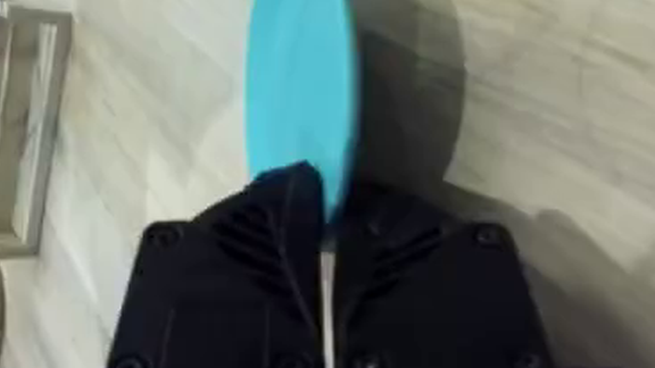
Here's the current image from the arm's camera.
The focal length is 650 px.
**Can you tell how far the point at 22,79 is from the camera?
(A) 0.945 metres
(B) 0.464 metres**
(B) 0.464 metres

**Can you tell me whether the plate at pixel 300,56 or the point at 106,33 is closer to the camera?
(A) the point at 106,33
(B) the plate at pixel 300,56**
(B) the plate at pixel 300,56

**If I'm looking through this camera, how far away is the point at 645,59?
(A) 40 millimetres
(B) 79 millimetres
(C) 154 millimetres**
(C) 154 millimetres

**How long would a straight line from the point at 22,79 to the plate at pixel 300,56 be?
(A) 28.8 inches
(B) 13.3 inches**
(B) 13.3 inches

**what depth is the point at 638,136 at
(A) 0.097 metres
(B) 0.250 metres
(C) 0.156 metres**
(C) 0.156 metres

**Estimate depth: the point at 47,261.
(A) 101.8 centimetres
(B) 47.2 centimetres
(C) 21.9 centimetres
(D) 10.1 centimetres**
(B) 47.2 centimetres

